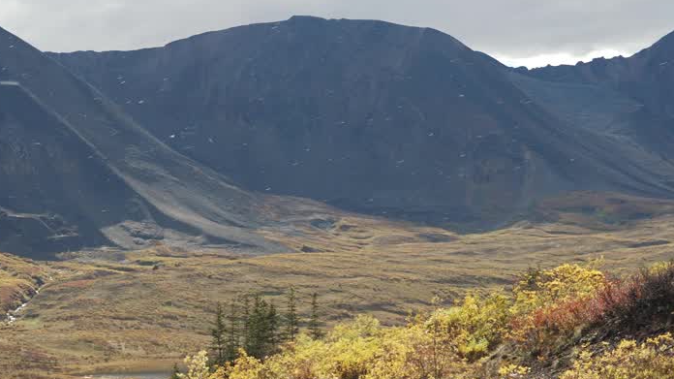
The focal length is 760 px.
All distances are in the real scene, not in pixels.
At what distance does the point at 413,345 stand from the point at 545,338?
729cm

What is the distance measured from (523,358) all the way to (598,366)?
4.31m

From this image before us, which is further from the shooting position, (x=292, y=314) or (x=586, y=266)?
(x=292, y=314)

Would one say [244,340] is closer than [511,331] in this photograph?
No

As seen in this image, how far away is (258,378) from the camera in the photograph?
25.5m

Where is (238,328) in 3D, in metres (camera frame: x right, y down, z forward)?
(-7.93, 11.20, 60.42)

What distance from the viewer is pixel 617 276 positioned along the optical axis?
1025 inches

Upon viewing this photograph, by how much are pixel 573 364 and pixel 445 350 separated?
15.3ft

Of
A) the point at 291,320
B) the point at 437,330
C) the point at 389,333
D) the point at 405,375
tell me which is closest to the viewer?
the point at 405,375

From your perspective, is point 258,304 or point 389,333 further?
point 258,304

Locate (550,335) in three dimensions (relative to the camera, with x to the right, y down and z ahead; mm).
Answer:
(6549, 4511, 23156)

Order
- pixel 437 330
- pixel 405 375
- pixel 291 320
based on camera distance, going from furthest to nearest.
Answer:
pixel 291 320 → pixel 437 330 → pixel 405 375

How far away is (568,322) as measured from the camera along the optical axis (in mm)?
22968

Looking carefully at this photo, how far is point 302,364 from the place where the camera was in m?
27.0

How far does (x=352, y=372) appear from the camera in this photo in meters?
25.5

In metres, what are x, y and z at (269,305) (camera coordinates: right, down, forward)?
(-4.63, 8.01, 51.56)

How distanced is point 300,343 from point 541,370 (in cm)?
1439

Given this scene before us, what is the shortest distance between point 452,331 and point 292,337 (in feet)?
77.8

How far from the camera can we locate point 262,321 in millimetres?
45920

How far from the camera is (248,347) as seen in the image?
150ft

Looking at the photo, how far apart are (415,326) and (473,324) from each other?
748 centimetres

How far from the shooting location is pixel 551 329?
23.4 meters

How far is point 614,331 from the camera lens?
21448 millimetres
